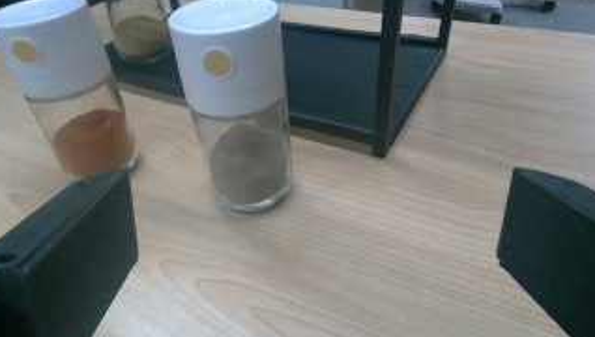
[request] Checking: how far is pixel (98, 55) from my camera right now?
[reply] around 0.262 m
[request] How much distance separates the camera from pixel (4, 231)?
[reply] around 0.278 m
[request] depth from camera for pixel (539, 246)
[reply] around 0.086 m
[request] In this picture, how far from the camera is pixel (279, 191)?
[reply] around 0.275 m
